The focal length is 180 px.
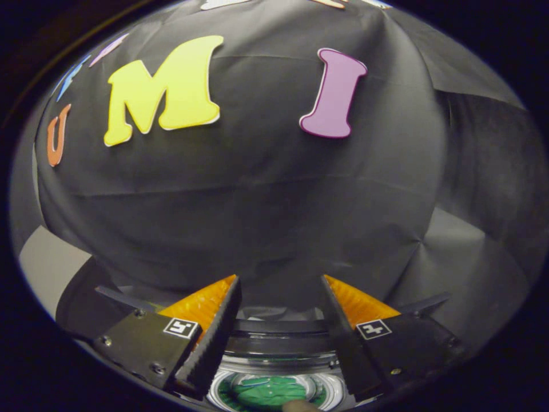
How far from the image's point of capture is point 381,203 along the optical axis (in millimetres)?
464

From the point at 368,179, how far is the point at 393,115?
8.83 inches

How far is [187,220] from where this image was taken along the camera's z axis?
0.490 m

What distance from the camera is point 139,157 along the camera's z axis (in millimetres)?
389

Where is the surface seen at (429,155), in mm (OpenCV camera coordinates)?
(426, -166, 353)

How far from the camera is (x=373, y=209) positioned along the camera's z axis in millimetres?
479

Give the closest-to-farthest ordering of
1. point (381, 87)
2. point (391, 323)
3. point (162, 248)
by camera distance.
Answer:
point (391, 323)
point (381, 87)
point (162, 248)

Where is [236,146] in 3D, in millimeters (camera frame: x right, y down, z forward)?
(-91, -162, 410)

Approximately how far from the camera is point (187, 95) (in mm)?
322

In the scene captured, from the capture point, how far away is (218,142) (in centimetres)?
40.0

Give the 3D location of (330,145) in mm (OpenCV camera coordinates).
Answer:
(139, -176, 427)

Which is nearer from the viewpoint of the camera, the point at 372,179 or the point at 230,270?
the point at 372,179

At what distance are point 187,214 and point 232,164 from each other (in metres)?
0.209

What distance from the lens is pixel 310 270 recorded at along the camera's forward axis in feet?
1.884

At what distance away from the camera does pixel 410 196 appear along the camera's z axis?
0.419 metres

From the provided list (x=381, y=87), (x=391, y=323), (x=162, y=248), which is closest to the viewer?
(x=391, y=323)

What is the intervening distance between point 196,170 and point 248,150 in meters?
0.144

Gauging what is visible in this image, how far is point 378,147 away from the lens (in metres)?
0.406

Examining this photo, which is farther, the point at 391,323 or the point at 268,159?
the point at 268,159

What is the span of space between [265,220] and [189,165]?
267 millimetres

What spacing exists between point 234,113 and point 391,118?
400 millimetres

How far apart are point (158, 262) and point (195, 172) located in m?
0.405

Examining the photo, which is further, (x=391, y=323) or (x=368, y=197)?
(x=368, y=197)
